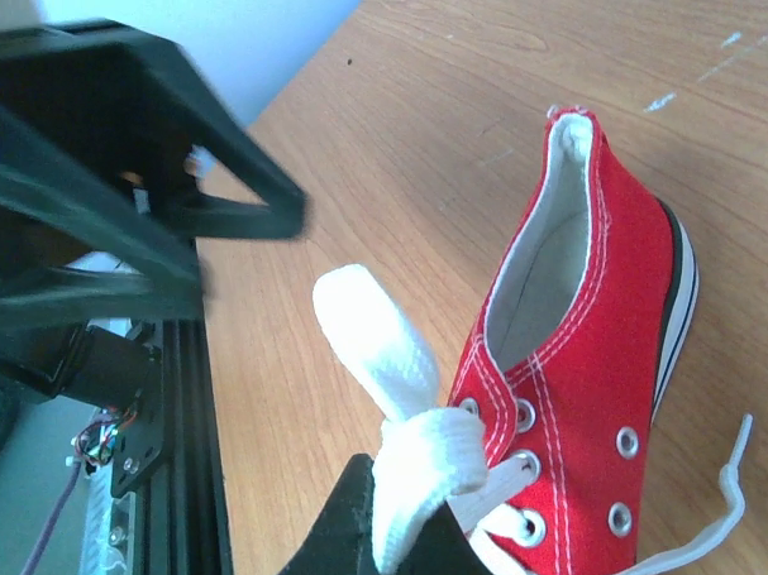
Query: Tell me the along-axis distance from the gripper's tips to the shoe at pixel (534, 451).
1: 38 millimeters 2: 69 millimeters
Result: 1
Query: to reach the shoe at pixel (534, 451) do the jaws go right?
1: No 2: Yes
Result: 2
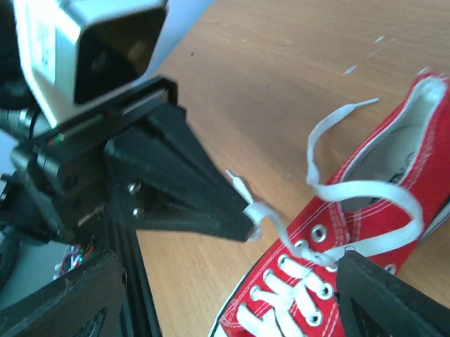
Query: Tell me the along-axis distance from the gripper's tips to the shoe at pixel (388, 224).
1: 21 millimeters 2: 98 millimeters 3: 212 millimeters 4: 46 millimeters
Result: 4
Query: to reach the shoe at pixel (388, 224) do the jaws go right?
1: Yes 2: No
Result: 1
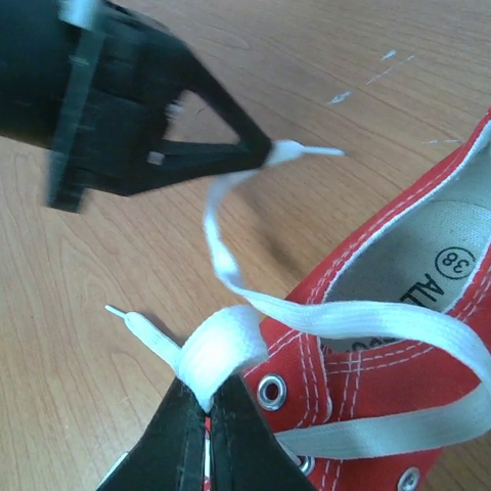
Query: Tell me the along-axis distance from the gripper's tips to the shoe at pixel (445, 250).
1: 81 millimeters 2: 37 millimeters 3: 55 millimeters
Result: 3
Query: to reach the shoe at pixel (445, 250) do the jaws go right?
1: Yes 2: No
Result: 1
